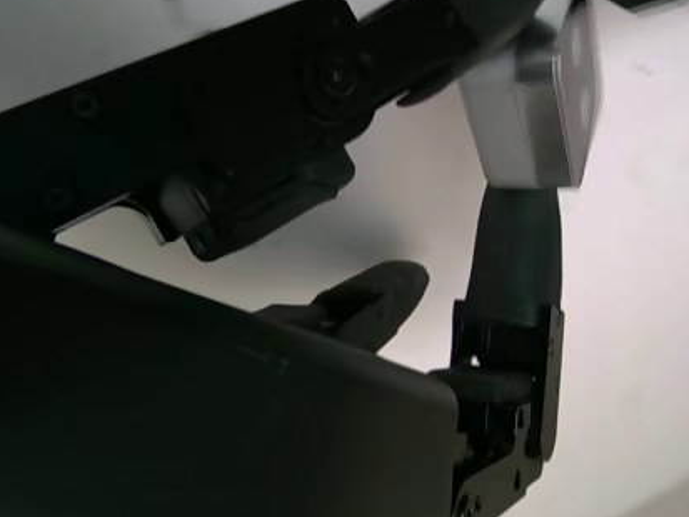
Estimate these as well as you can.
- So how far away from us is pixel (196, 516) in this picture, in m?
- 0.07 m
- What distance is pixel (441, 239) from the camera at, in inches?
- 10 in
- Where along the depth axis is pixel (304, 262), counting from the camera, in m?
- 0.24 m
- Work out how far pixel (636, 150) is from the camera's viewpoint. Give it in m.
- 0.25 m
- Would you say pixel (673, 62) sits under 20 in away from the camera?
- Yes
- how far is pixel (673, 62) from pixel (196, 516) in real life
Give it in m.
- 0.23 m
